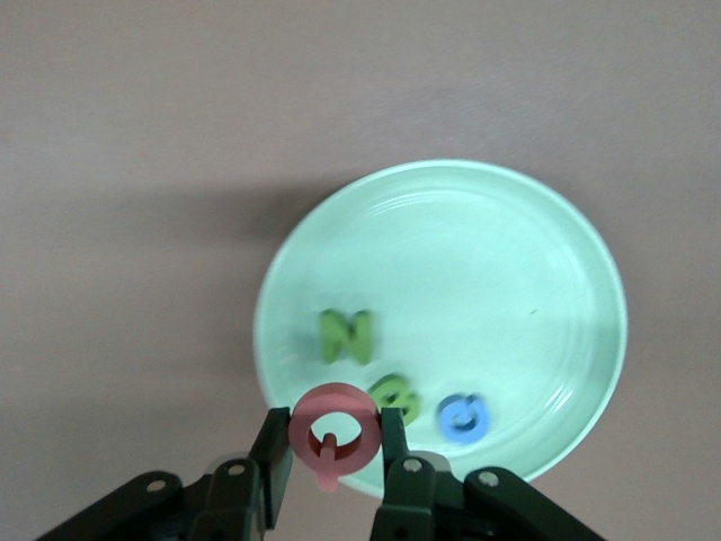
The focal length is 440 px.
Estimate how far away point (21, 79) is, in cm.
23.5
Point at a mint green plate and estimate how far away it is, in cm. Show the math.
Pixel: (489, 286)
Endpoints: (283, 246), (619, 375)
Span in the image = √((619 - 283)² + (375 - 246)²) = 360 px
Actual span ≈ 19.3 cm
Depth = focal length · actual span / span in the image = 440 · 19.3 / 360 = 23.6 cm
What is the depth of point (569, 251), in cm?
23.6
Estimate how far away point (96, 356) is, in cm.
27.2
